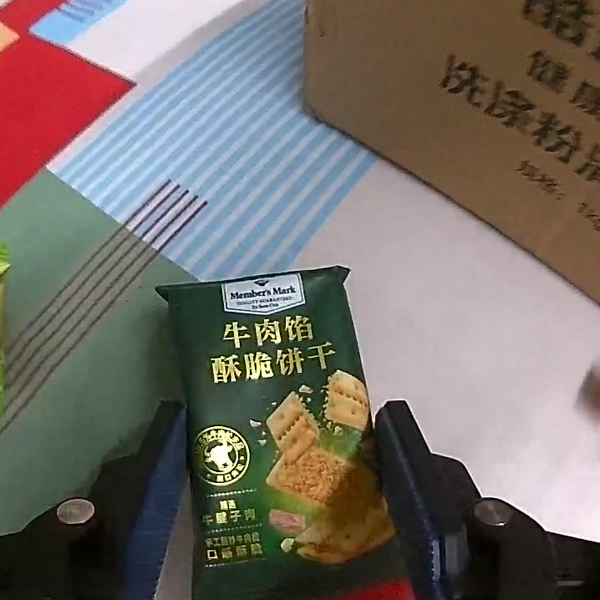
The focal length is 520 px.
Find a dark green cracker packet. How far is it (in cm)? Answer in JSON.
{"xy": [286, 497], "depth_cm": 10.3}
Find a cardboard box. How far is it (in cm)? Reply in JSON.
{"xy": [588, 3], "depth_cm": 8.5}
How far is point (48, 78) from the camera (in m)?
0.217
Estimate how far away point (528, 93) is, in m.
0.116
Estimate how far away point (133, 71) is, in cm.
21.5
